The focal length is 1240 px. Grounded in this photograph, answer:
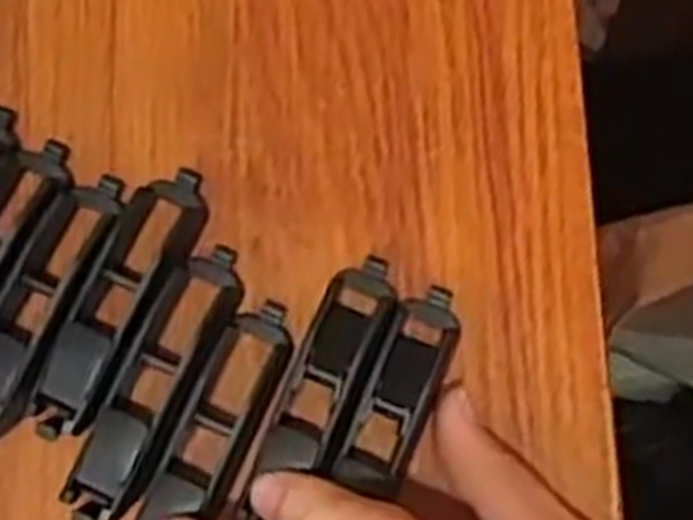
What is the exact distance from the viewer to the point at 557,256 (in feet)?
1.08

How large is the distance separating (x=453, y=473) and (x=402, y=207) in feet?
0.24

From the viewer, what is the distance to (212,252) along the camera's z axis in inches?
13.09

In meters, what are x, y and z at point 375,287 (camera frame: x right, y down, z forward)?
(0.008, 0.007, 0.325)

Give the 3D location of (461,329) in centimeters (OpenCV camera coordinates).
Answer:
(3.0, 1.8, 32.2)

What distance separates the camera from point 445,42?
344 millimetres

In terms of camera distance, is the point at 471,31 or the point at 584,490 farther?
the point at 471,31

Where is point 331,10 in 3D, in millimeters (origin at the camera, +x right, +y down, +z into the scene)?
(-4, -70, 346)

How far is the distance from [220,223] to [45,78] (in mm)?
65

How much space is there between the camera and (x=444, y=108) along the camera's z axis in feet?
1.11

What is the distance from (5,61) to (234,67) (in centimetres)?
6.5

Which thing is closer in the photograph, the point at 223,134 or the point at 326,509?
the point at 326,509

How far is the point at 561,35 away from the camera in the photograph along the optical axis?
34.0 centimetres

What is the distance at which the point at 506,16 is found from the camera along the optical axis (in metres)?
0.34

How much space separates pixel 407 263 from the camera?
32.7 cm

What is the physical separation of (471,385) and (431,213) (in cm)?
4.7

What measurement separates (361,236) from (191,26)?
0.08m

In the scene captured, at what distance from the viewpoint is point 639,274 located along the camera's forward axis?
404mm

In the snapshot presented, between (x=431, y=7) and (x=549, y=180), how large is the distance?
6.0cm

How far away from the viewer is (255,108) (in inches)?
13.39

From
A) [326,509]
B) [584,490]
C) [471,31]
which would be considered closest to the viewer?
[326,509]

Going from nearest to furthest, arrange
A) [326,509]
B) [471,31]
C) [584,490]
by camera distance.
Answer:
[326,509]
[584,490]
[471,31]

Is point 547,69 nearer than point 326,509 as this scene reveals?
No
